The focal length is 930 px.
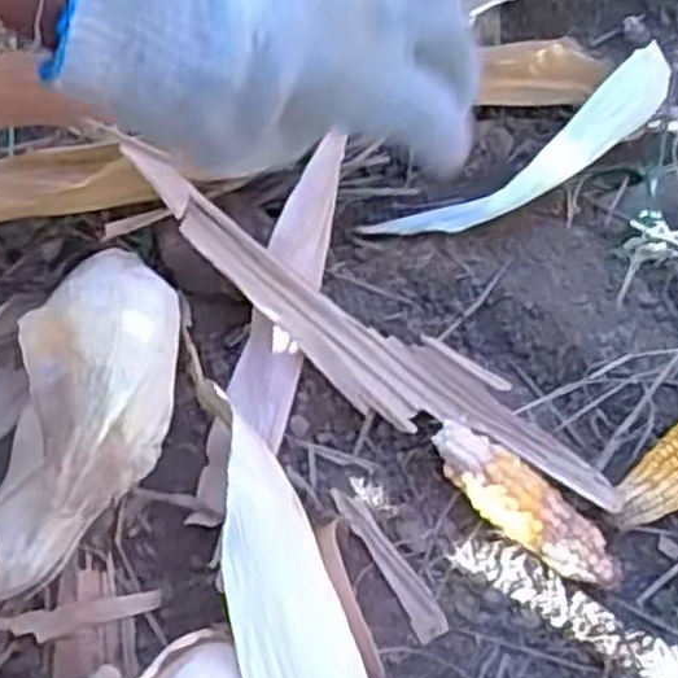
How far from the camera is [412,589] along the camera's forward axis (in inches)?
19.24

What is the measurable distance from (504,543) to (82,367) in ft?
0.78

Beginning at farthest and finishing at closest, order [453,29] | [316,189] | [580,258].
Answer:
[580,258], [316,189], [453,29]

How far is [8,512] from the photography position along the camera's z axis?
425 millimetres

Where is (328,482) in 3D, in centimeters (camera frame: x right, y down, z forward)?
(-0.6, 7.9, 51.4)

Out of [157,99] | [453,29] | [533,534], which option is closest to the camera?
[157,99]

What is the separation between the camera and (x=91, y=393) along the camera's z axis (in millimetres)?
432

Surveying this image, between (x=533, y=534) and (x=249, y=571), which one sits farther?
(x=533, y=534)

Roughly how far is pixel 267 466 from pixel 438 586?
0.11 m

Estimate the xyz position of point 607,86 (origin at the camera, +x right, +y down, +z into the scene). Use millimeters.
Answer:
(171, -161, 592)

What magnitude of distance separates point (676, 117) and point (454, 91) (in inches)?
15.57

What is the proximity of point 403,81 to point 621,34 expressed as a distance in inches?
18.93

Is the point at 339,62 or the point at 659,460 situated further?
the point at 659,460

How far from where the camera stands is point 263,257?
518 millimetres

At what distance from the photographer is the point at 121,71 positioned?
0.945ft

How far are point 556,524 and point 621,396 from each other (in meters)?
0.10

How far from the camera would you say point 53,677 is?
451 millimetres

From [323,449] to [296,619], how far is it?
0.348 ft

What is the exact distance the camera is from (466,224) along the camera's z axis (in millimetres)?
607

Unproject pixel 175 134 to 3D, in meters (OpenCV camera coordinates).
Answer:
(-0.054, -0.068, 0.308)

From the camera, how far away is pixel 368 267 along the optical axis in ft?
1.94

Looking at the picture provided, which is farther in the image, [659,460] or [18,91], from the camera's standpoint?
[18,91]

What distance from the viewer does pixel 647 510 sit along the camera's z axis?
0.49 meters
